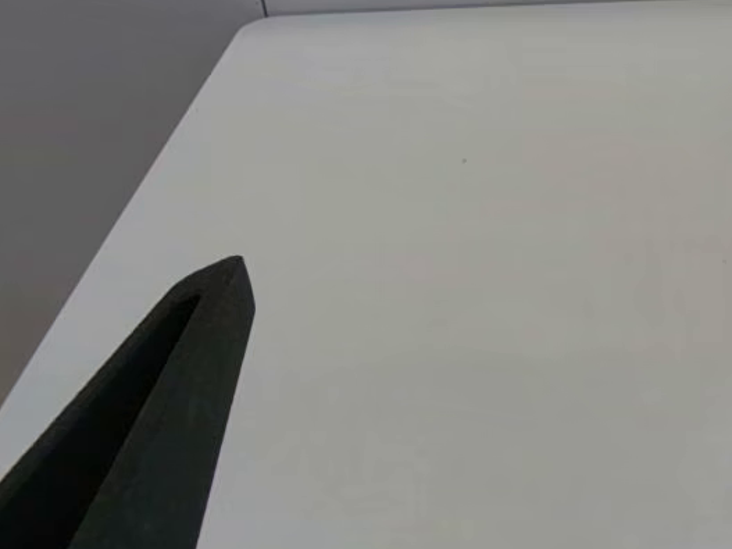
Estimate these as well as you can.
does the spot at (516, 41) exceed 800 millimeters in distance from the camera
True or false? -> false
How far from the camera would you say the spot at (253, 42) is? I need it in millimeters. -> 708 millimeters
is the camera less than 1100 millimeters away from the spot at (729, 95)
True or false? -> true
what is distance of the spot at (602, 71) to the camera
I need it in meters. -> 0.606 meters
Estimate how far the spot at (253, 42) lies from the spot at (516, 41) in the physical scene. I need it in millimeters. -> 198 millimeters
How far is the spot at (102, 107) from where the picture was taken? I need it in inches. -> 32.3 inches
